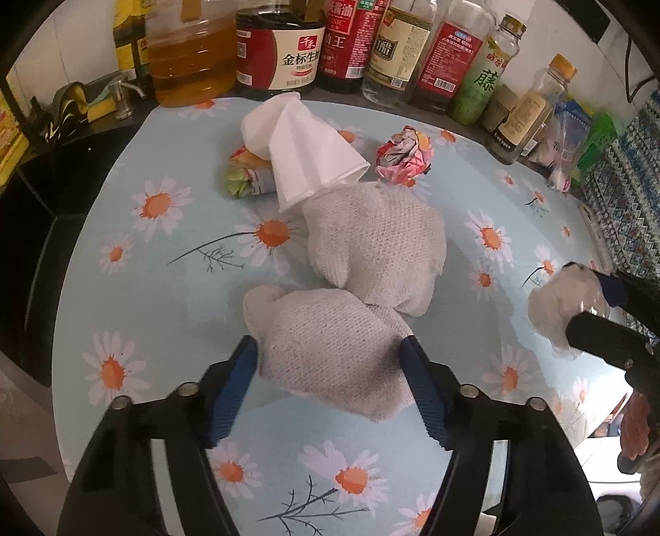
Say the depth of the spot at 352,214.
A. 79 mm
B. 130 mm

B

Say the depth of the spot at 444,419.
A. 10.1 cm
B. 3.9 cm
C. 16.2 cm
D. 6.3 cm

D

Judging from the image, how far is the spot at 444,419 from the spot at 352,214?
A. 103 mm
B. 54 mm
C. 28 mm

A

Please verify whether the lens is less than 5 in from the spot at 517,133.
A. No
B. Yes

A

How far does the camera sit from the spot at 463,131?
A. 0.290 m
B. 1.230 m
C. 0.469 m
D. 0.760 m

A

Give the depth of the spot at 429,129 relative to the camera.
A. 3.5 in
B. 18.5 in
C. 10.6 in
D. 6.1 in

C

